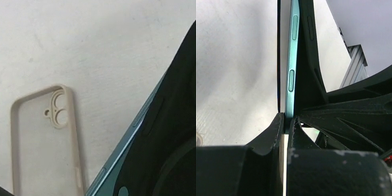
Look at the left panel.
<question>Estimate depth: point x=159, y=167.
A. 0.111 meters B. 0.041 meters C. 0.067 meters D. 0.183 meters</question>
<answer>A.</answer>
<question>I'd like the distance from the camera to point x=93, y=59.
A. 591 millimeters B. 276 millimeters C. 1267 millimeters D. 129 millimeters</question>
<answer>B.</answer>
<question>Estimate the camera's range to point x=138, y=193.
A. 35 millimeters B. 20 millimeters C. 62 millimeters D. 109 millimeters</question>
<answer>D.</answer>
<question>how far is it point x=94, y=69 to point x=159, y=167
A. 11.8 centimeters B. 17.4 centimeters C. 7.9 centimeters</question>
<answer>B.</answer>
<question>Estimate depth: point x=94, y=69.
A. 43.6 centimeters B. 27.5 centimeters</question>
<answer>B.</answer>
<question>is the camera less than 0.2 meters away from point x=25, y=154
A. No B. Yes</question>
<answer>A.</answer>
